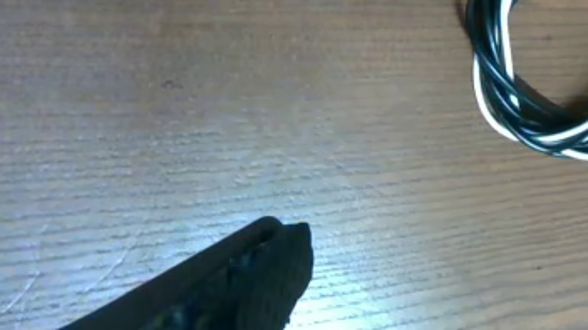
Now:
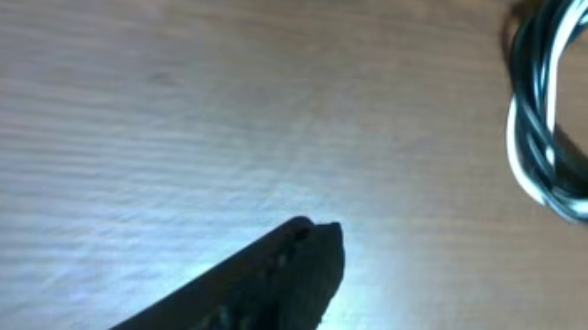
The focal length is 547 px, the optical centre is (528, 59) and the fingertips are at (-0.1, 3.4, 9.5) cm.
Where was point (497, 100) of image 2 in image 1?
[462, 61]
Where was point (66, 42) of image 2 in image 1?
[85, 65]
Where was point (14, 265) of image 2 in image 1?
[78, 258]
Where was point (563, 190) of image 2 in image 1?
[531, 128]
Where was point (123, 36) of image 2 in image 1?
[132, 52]
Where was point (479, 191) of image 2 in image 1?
[460, 140]
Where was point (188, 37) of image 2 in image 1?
[188, 45]
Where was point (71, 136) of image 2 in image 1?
[104, 143]
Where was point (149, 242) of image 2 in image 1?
[188, 223]
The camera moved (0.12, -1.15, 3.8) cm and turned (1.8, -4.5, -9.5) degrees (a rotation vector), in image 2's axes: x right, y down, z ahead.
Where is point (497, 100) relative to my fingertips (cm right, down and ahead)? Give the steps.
Same point in image 1: (462, 61)
Lens distortion: small
Corrected for the turn = (462, 61) rotated by (-1.8, 4.5, 9.5) degrees = (504, 71)
Disparity in y = 71 - 100 = -29 px
Pixels from centre = 71 - 59 = 12 px
Depth = (focal length * move down - pixels from centre * move ahead) / disparity = (547 * (-1.15) - 12 * 3.8) / (-29) = (-629.05 - 45.6) / (-29) = -674.65 / (-29) = 23.3 cm
Right of the camera = (x - centre x) * depth / focal length = (497 - 528) * 23.3 / 547 = -1.3 cm
Down from the camera = (y - centre y) * depth / focal length = (100 - 59) * 23.3 / 547 = 1.7 cm
Offset = (right, down, depth) - fingertips = (-1.3, 1.7, 23.3) - (-0.1, 3.4, 9.5) = (-1.2, -1.7, 13.8) cm
Between the fingers? no
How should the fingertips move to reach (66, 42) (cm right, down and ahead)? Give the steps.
Same point in image 1: (85, 65)
Lens distortion: small
Corrected for the turn = (85, 65) rotated by (-1.8, 4.5, 9.5) degrees = (156, 16)
Disparity in x = 156 - 66 = 90 px
Pixels from centre = 156 - 528 = -372 px
Depth = (focal length * move right - pixels from centre * move ahead) / disparity = (547 * 0.12 - (-372) * 3.8) / 90 = (65.64 - (-1413.6)) / 90 = 1479.24 / 90 = 16.4 cm
Right of the camera: about -14.1 cm
Down from the camera: about -0.5 cm
Offset = (right, down, depth) - fingertips = (-14.1, -0.5, 16.4) - (-0.1, 3.4, 9.5) = (-14.0, -3.9, 6.9) cm
Between the fingers? no
